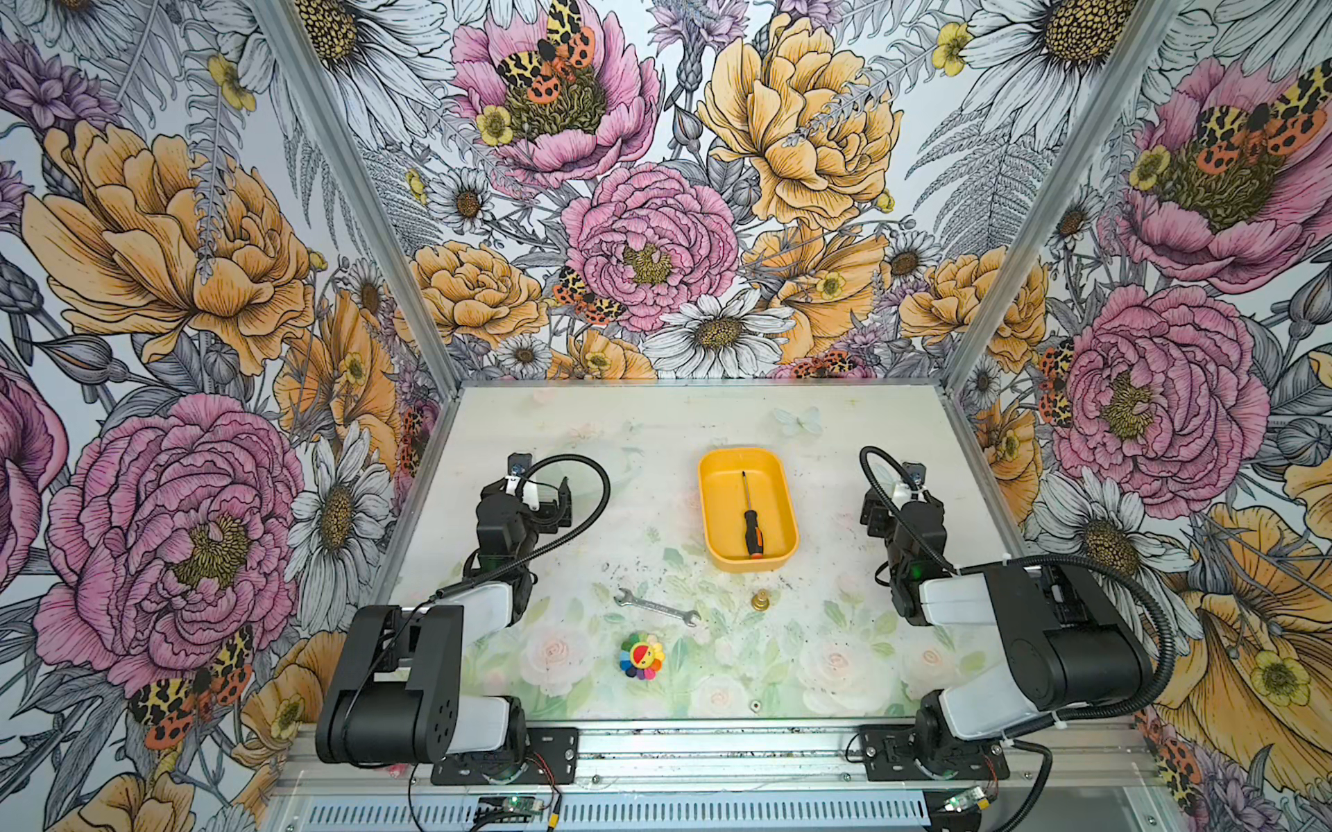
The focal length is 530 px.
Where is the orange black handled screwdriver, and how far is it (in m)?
(755, 541), 0.945 m
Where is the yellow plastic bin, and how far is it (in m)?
(770, 487), 1.056 m
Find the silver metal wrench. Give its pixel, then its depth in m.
(628, 600), 0.904 m
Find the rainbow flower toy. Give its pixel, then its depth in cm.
(640, 652), 83.4 cm
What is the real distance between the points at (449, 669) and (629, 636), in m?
0.422
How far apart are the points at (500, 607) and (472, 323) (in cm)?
72.1
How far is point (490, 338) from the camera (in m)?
1.184
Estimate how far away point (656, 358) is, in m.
1.229
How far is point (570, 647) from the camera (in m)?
0.858
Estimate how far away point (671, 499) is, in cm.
103.7
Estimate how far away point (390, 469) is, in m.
1.028
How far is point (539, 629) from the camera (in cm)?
88.5
